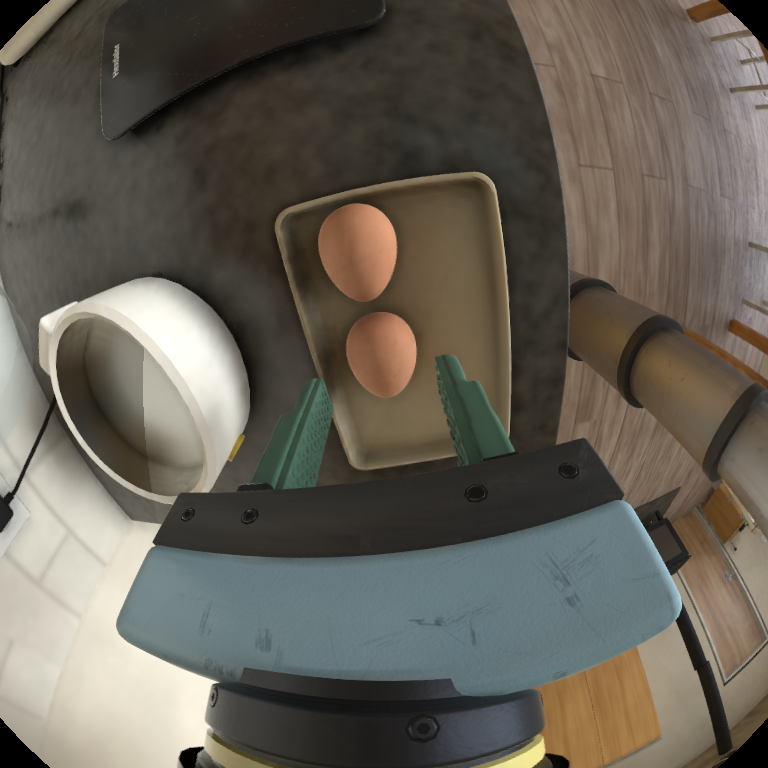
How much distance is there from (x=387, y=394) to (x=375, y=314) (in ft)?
0.16

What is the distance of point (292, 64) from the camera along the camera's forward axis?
113 millimetres

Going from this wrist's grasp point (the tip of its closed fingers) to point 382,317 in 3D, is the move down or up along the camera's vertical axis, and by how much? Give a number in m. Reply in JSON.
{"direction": "up", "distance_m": 0.038}

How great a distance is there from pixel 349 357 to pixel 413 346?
38 millimetres

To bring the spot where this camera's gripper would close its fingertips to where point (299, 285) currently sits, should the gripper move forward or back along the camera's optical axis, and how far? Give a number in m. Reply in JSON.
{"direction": "forward", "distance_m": 0.025}

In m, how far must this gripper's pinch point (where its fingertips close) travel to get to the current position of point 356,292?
0.05

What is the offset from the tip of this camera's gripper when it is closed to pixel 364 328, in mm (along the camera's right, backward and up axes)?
(-10, -16, 31)

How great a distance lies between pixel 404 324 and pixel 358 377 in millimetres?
42

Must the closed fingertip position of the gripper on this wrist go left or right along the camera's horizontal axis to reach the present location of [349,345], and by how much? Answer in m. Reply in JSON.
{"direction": "left", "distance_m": 0.019}

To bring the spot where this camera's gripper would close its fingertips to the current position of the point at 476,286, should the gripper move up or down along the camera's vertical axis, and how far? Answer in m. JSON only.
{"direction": "up", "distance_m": 0.064}

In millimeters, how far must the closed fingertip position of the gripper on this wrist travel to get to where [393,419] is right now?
90

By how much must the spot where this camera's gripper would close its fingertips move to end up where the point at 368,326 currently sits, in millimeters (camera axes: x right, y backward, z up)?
(-7, -16, 32)

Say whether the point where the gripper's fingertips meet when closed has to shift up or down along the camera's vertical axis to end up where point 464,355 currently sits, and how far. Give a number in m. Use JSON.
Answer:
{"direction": "up", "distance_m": 0.020}

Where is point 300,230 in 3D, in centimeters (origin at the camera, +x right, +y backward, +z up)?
(-5.2, -16.9, 9.5)

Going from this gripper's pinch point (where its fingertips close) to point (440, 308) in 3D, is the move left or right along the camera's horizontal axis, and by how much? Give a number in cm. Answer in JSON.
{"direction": "right", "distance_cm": 3.8}

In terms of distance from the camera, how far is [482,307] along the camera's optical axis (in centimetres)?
19.3

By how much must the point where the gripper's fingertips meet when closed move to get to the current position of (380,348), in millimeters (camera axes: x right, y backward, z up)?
(-1, -13, 19)

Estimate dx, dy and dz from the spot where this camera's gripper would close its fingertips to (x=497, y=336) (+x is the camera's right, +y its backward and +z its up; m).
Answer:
(0.080, -0.047, 0.033)

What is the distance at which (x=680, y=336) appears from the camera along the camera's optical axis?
0.836 feet

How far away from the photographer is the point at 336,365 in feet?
0.70
